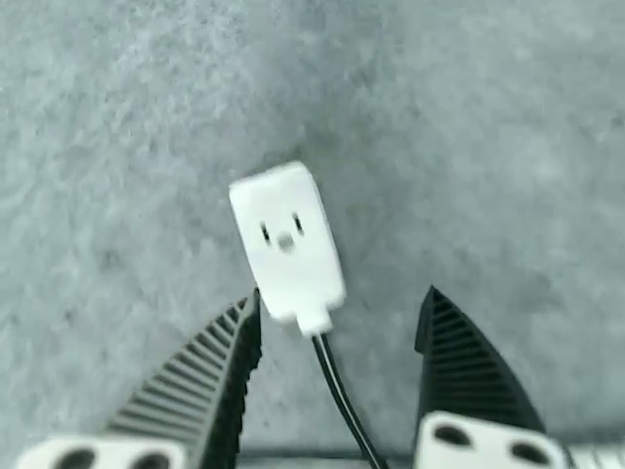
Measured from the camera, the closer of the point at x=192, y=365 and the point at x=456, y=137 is the point at x=192, y=365.
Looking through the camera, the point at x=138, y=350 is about 0.186 m away.
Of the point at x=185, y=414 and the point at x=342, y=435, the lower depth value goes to the point at x=185, y=414.
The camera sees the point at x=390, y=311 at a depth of 0.171 m.
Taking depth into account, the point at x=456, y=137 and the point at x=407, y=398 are 0.100 m apart.
